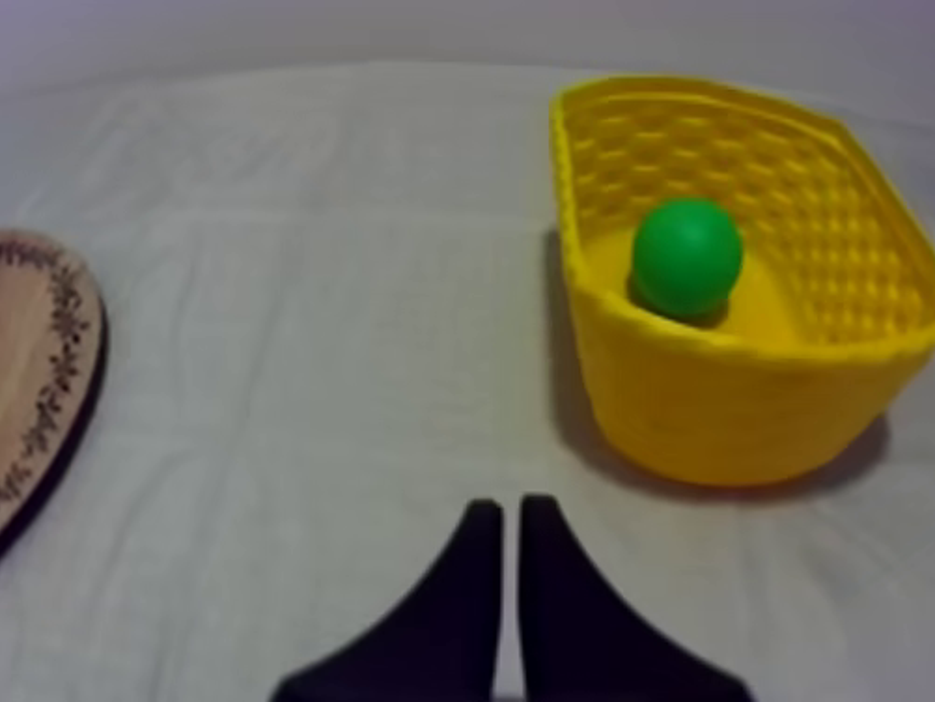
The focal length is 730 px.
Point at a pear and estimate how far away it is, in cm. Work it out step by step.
Pixel: (685, 254)
Opposite edges: (634, 240), (738, 275)
Span in pixels = sqrt((738 - 634)^2 + (275 - 240)^2) = 110 px
True span: about 5.8 cm
Depth = focal length * true span / span in pixels = 730 * 5.8 / 110 = 38.5 cm
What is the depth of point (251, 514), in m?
0.285
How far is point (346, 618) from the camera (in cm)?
25.8
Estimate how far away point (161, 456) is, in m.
0.299
